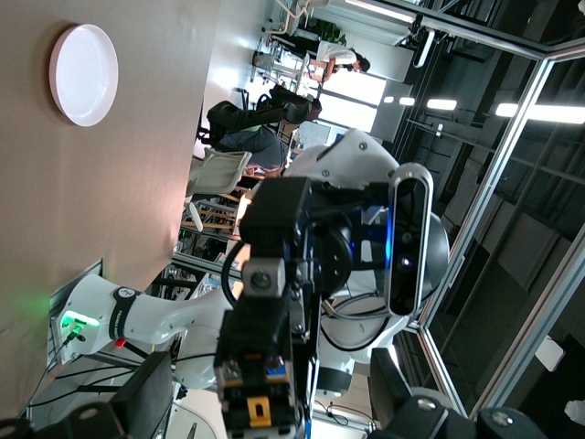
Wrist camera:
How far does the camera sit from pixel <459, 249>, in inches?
56.0 inches from the camera.

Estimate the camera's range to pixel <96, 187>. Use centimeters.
Maybe 81.9 centimeters.

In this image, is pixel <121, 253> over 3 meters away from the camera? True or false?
False

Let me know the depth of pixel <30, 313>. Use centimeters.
It's 71.1 centimeters away.

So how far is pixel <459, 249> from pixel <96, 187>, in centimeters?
Best guess: 128.9 centimeters.

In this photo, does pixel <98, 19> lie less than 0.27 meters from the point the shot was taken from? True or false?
False

